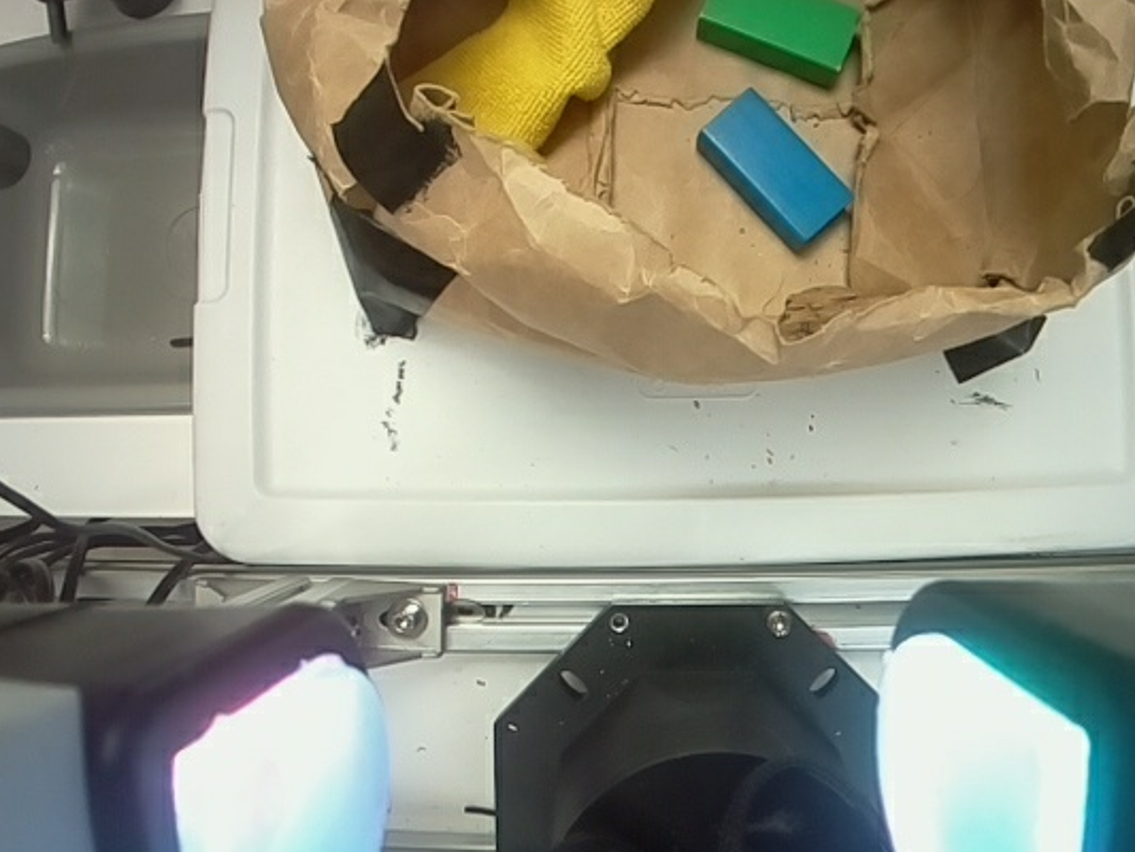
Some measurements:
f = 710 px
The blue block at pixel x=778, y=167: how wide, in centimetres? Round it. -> ~3 centimetres.
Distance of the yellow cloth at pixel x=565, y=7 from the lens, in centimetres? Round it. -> ~25 centimetres.
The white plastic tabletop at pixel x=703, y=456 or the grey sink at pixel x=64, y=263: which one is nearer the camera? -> The white plastic tabletop.
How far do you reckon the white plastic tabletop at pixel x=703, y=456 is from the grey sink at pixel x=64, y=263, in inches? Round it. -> ~13 inches.
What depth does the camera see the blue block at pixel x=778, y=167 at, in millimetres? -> ~274 millimetres.
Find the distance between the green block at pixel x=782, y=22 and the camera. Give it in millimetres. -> ~273 millimetres.
